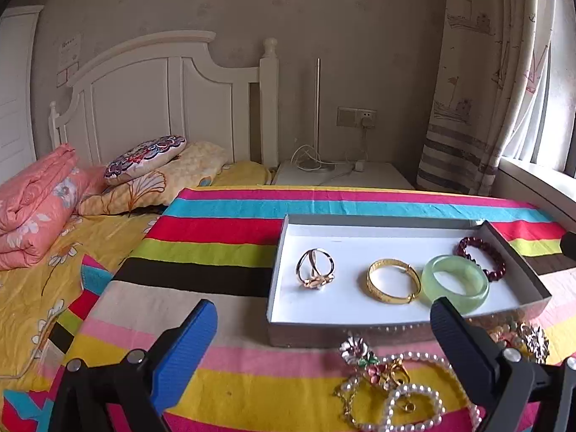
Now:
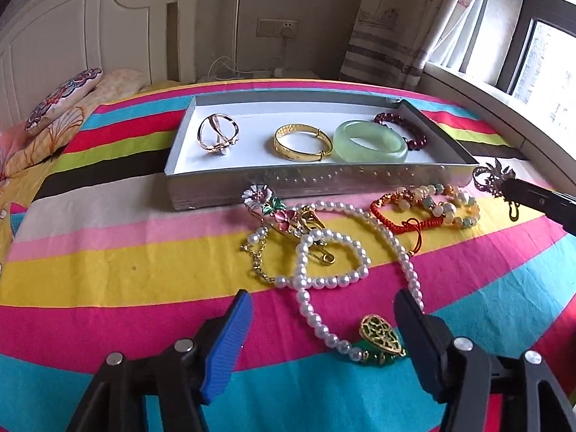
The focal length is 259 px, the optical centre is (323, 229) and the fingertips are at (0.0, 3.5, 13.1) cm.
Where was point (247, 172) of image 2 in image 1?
[345, 327]
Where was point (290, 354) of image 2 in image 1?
out of view
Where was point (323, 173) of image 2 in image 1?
[413, 324]
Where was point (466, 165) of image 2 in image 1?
[540, 301]
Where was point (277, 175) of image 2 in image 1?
[371, 326]
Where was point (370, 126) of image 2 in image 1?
[455, 260]
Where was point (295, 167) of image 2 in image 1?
[388, 323]
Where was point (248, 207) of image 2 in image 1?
[344, 359]
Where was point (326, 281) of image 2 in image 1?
[405, 428]
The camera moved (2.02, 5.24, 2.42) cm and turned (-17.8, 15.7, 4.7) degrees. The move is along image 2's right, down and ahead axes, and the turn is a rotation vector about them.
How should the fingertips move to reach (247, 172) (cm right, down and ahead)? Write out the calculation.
Match in image 1: (345, 327)
Lens distortion: too large to triangulate
Estimated depth ~ 16.5 cm
Right of the camera ~ -5.1 cm
Down from the camera ~ -3.8 cm
From the fingertips = (right, down, depth) - fingertips = (-5.1, -3.8, 16.5) - (0.0, 3.5, 13.1) = (-5.1, -7.3, 3.4) cm
Between the fingers? no
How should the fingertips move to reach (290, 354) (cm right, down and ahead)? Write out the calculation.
Match in image 1: out of view, so can't triangulate
Estimated depth ~ 12.1 cm
Right of the camera ~ -1.7 cm
Down from the camera ~ 6.4 cm
From the fingertips = (right, down, depth) - fingertips = (-1.7, 6.4, 12.1) - (0.0, 3.5, 13.1) = (-1.7, 2.9, -1.0) cm
Between the fingers? no
